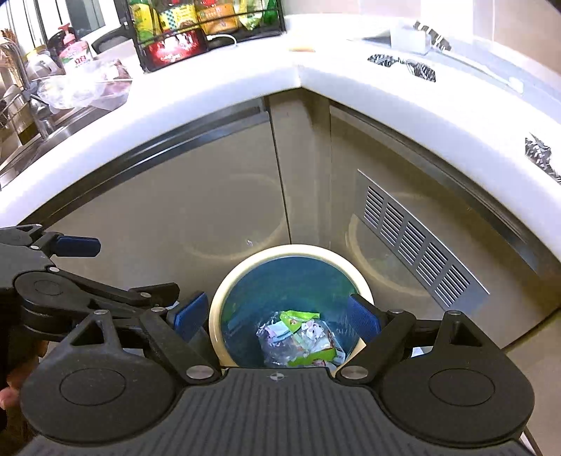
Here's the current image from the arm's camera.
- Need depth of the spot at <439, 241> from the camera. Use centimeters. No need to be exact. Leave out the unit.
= 25
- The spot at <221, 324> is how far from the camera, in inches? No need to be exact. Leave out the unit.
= 18
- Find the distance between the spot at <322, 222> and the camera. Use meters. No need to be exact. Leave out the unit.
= 0.54
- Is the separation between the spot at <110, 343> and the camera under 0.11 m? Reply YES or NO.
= YES
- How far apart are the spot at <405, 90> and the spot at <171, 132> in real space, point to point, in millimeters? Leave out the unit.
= 269
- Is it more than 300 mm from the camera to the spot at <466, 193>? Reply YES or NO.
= NO
